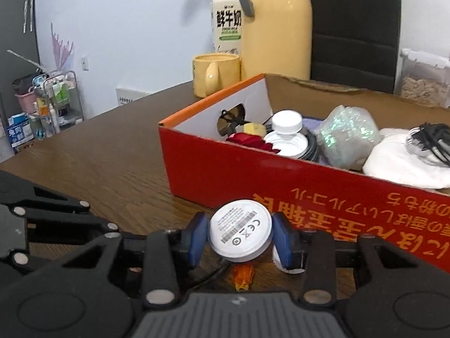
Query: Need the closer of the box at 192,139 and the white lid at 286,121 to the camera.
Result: The box.
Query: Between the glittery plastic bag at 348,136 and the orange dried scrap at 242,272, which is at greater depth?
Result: The glittery plastic bag.
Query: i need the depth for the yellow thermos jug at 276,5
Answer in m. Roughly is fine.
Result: 0.41 m.
